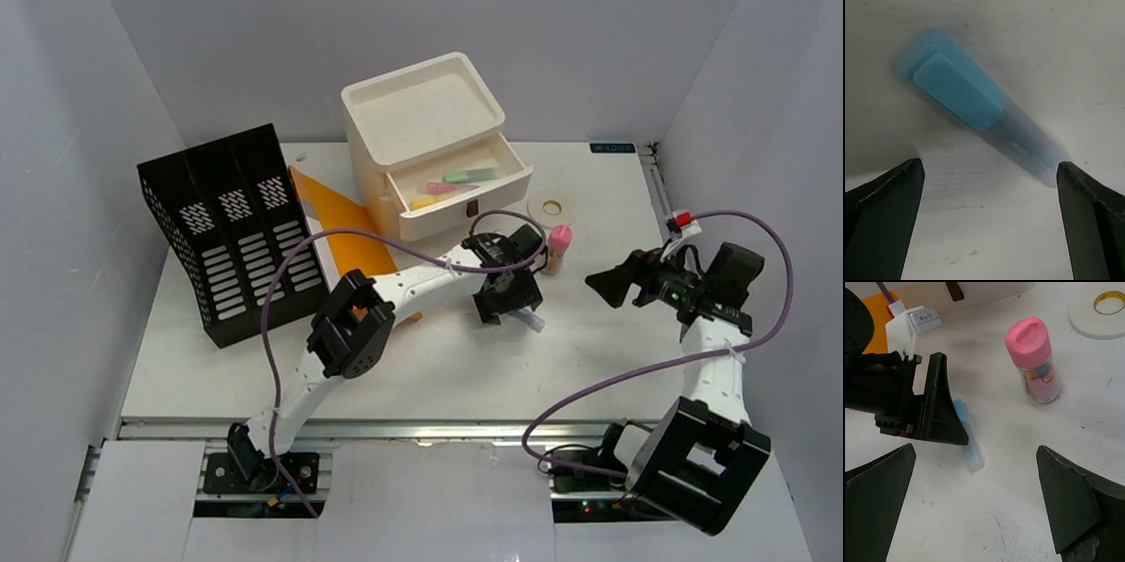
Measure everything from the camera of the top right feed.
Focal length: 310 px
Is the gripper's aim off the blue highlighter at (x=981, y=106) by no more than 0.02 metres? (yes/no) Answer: no
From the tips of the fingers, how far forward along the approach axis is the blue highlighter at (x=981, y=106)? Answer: 0.7 centimetres
